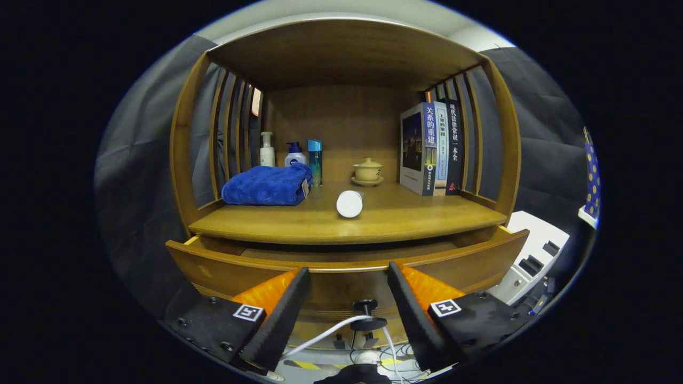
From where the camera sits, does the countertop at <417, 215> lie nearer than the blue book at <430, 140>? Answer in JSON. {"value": true}
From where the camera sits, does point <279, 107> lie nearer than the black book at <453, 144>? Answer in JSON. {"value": false}
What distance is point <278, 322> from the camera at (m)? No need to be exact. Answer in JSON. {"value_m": 0.06}
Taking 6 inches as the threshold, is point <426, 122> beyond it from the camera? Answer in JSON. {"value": true}
